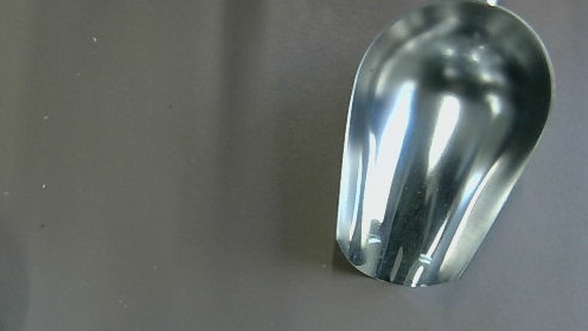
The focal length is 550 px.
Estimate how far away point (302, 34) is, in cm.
32.7
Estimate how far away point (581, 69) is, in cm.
30.9
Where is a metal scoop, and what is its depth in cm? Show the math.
Location: (454, 86)
Edge pixels: (351, 99), (538, 137)
Apparent size = sqrt((538 - 351)^2 + (137 - 99)^2) = 191 px
Actual size ≈ 9.6 cm
Distance from the camera = focal length * actual size / apparent size = 550 * 9.6 / 191 = 27.6 cm
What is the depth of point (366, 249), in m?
0.300
